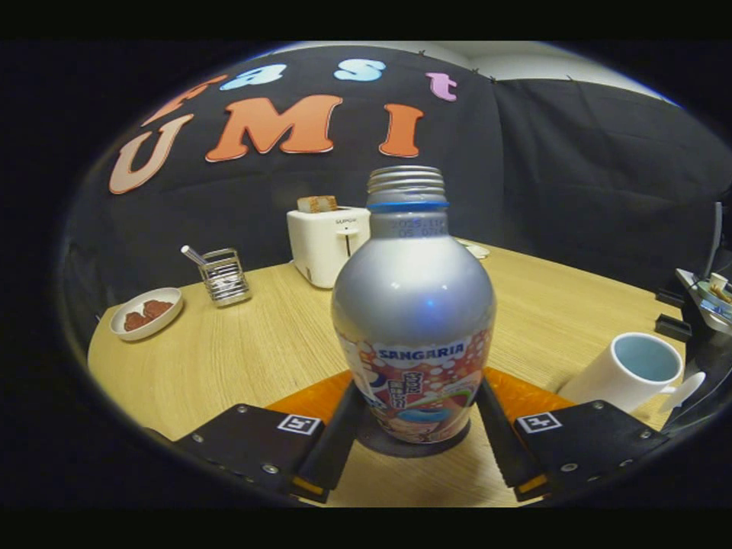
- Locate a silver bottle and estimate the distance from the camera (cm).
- (412,305), 7.0 cm
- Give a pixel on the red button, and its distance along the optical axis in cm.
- There isn't a red button in this view.
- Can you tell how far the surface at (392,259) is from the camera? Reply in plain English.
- Roughly 7.7 cm from the viewpoint.
